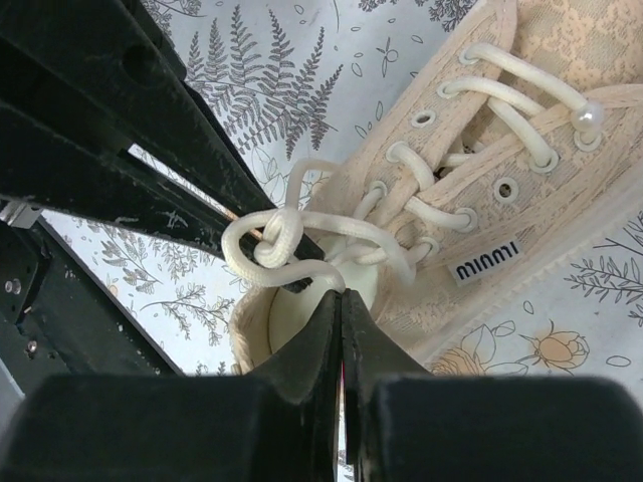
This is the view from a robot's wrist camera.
The distance from the camera to the spot at <256, 117> is 10.7 inches.
In camera coordinates, the spot at <353, 24> has a depth of 9.5 inches.
In terms of distance to the camera, between the spot at <555, 231> and the spot at <123, 160> the larger belongs to the spot at <555, 231>.
Between the spot at <318, 366> and the spot at <453, 35>, the one that comes first in depth is the spot at <318, 366>.
Measured point to point, the spot at <453, 35> and the spot at <353, 24> are 3.7 inches apart.
Measured from the camera, the spot at <140, 39> is 3.6 inches away.
Between the spot at <140, 39> and the spot at <318, 366>, the distance is 3.0 inches.
